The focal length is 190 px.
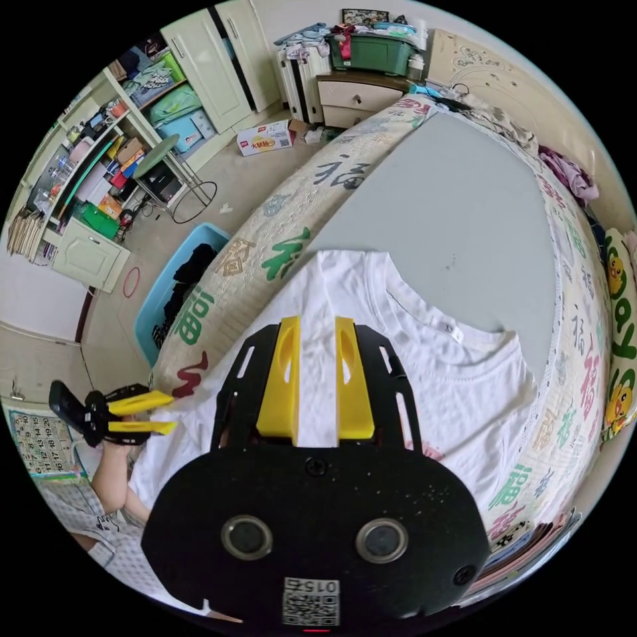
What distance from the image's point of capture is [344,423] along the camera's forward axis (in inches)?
2.45

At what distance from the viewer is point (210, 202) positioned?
3.703 ft

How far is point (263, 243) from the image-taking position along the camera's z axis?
1.139 feet

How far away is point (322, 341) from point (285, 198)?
34.6 cm

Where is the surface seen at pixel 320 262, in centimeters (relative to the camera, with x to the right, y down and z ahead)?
(-0.2, -10.2, 29.2)

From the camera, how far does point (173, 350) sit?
1.067 ft

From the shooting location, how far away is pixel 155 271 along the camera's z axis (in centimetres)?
108.8

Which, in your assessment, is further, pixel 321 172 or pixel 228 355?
pixel 321 172

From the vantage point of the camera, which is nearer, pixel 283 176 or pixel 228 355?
pixel 228 355

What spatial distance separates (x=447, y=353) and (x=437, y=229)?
8.99 inches

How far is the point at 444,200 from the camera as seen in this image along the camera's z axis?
0.968 feet

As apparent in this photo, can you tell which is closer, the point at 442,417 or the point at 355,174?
the point at 442,417

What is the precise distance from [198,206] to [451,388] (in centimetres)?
184.6

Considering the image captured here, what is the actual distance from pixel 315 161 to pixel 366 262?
372 mm

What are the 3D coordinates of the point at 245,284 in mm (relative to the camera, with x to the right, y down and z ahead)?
(-141, -77, 328)

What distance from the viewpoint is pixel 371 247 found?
29.0 cm

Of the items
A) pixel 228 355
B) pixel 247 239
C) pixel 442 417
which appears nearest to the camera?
pixel 442 417

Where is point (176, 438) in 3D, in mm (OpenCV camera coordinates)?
(-296, 231, 273)

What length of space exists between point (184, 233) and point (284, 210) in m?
1.302

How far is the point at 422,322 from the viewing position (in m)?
0.254

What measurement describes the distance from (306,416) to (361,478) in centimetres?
23.0

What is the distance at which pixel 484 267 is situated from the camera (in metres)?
0.261

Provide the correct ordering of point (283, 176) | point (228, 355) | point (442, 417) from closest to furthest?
point (442, 417), point (228, 355), point (283, 176)
